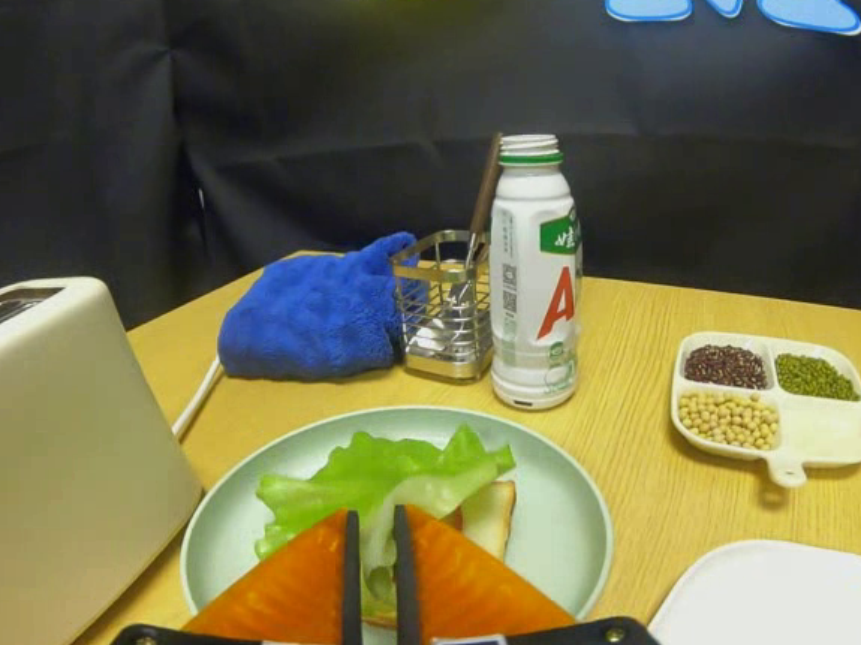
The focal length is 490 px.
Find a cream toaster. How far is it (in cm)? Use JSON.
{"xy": [0, 481], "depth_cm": 14.6}
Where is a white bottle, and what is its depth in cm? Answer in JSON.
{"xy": [535, 279], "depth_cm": 29.2}
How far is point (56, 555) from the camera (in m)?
0.165
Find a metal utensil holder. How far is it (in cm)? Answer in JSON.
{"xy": [446, 319], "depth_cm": 38.3}
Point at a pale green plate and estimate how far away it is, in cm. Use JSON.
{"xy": [572, 518], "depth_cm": 20.9}
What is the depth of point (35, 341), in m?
0.168
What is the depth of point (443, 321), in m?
0.386
